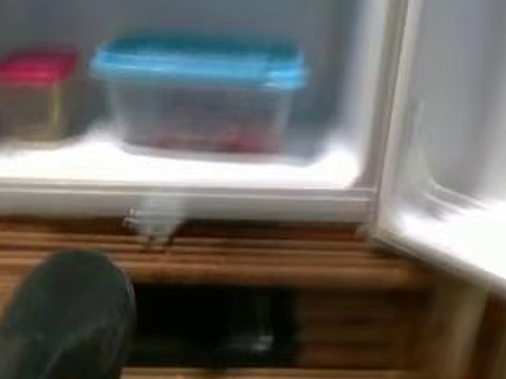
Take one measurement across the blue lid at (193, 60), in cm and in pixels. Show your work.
True size ≈ 18.2 cm
Endpoints: (98, 54), (305, 67)
Size in pixels = sqrt((305 - 98)^2 + (67 - 54)^2) = 207 px
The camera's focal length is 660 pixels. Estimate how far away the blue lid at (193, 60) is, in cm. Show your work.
Depth = focal length * true size / size in pixels = 660 * 18.2 / 207 = 58.0 cm
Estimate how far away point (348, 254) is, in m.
0.544
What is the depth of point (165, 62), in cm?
56.8
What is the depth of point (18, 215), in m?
0.555
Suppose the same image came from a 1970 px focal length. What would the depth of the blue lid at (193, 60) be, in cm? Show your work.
Depth = focal length * true size / size in pixels = 1970 * 18.2 / 207 = 173.2 cm
